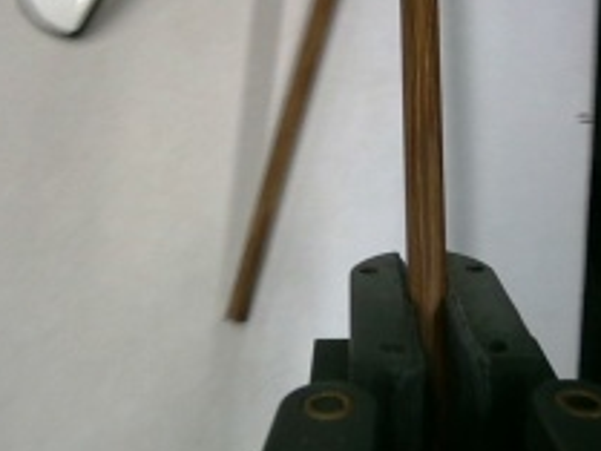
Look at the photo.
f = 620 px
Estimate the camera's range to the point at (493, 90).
approximately 15.7cm
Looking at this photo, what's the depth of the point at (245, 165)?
approximately 15.6cm
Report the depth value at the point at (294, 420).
approximately 6.6cm
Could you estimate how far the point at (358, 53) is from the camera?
approximately 16.0cm
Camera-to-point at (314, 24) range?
approximately 16.1cm
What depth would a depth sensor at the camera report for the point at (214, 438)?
approximately 14.5cm
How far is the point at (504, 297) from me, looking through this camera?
approximately 8.9cm
